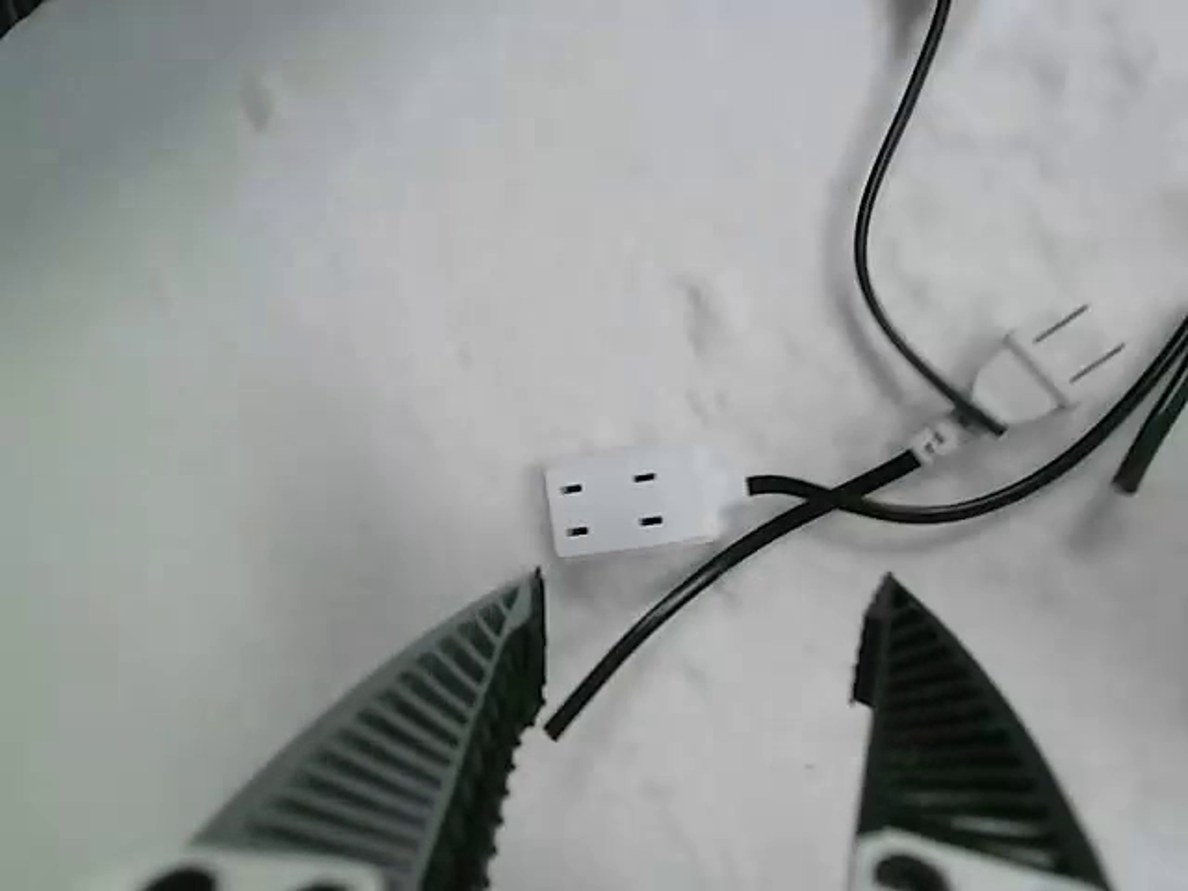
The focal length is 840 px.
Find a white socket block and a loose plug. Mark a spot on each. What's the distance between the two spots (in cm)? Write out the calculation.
White socket block: pixel (632, 507), depth ≈ 22.8 cm
Loose plug: pixel (1040, 364), depth ≈ 21.0 cm
Gap in the image plane ≈ 10.8 cm
Depth gap = 22.8 - 21.0 = 1.8 cm
Distance = √(gap in the image plane² + depth gap²) = √(10.8² + 1.8²) = 10.9 cm
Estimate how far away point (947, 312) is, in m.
0.220
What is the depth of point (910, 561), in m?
0.220
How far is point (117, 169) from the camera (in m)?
0.341
